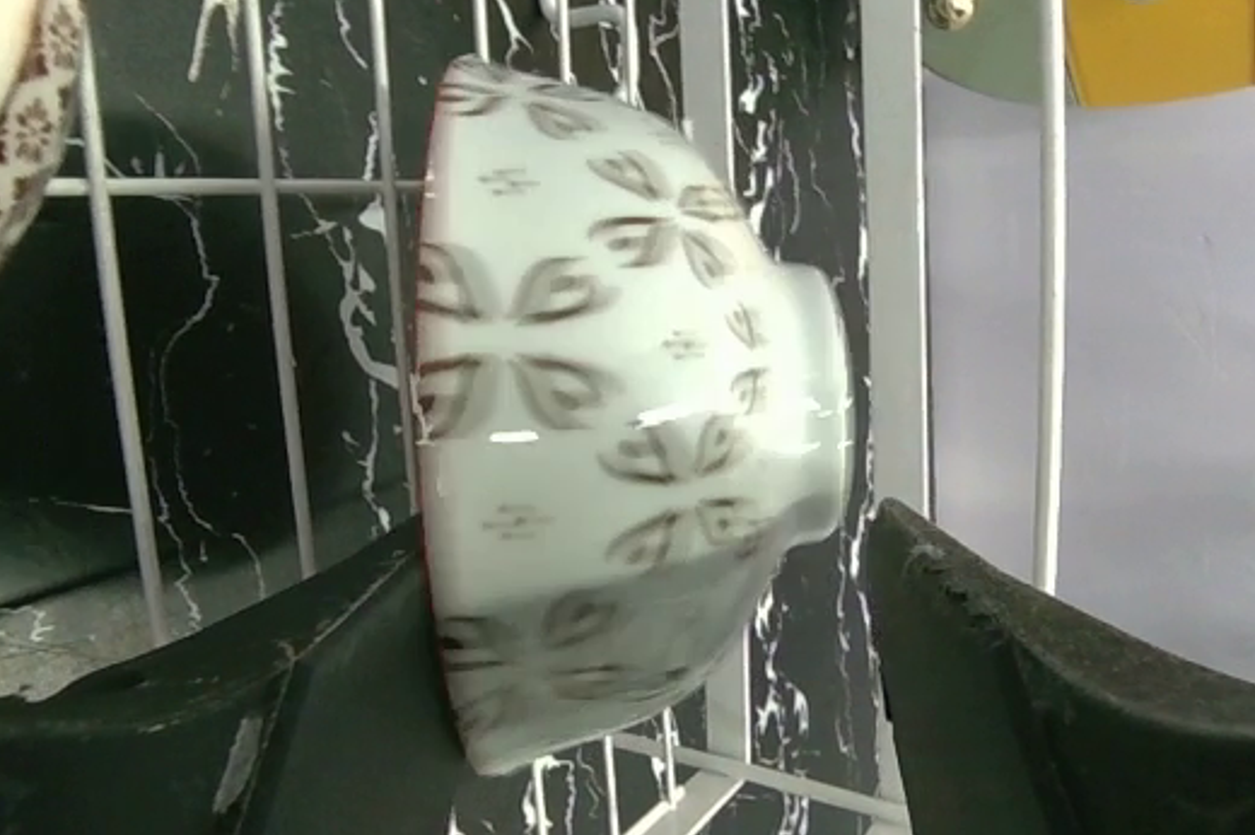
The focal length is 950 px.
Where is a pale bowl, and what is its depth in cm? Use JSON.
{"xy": [621, 416], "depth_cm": 11.0}
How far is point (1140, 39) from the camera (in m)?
0.42
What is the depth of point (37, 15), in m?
0.07
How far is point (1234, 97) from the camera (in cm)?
54.5
